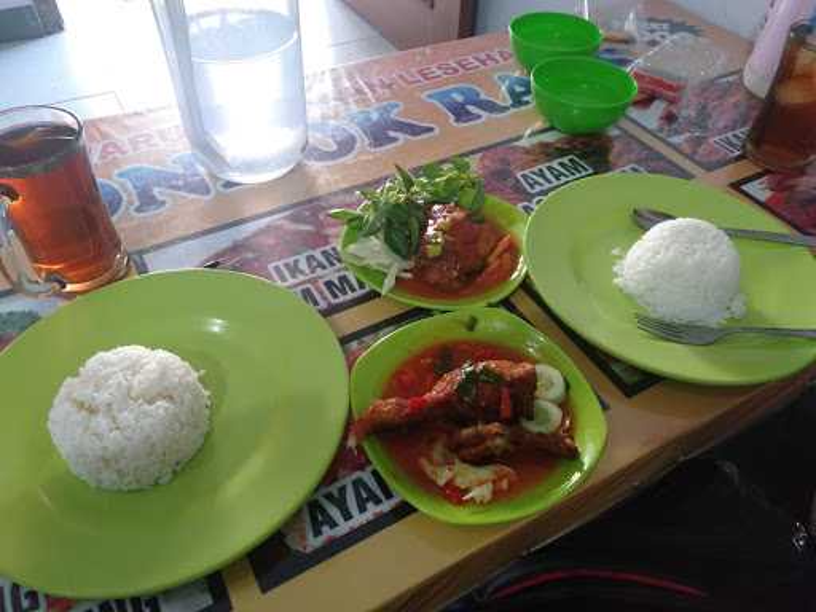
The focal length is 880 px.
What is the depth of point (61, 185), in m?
0.62
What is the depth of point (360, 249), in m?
0.68
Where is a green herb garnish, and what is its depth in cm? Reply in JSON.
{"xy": [413, 204], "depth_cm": 68.9}
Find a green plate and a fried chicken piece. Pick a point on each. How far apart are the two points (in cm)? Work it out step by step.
Green plate: at (494, 333), depth ≈ 61.9 cm
Fried chicken piece: at (459, 399), depth ≈ 56.9 cm
Gap across the image ≈ 4.9 cm
Depth gap = 61.9 − 56.9 = 5.0 cm
Total distance = √(gap across the image² + depth gap²) = √(4.9² + 5.0²) = 7.0 cm
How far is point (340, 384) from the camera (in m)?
0.58
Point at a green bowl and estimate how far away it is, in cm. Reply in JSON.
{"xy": [582, 93], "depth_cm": 87.0}
